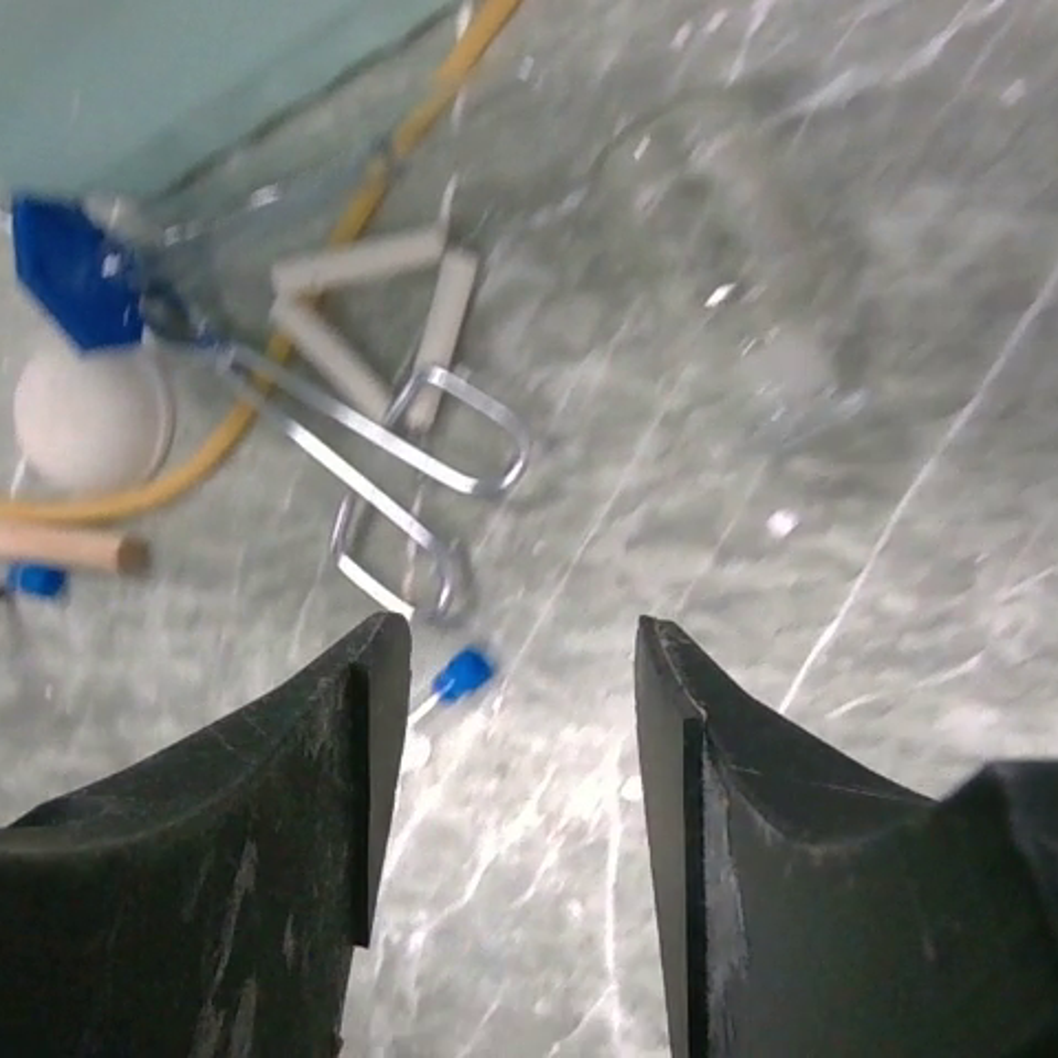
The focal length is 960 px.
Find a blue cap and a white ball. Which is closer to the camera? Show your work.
Blue cap: pixel (71, 263), depth ≈ 29.6 cm
White ball: pixel (91, 408), depth ≈ 33.9 cm
Comparison: 29.6 < 33.9
Answer: blue cap
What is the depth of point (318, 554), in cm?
32.8
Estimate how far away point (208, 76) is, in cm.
26.8
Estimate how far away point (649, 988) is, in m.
0.304
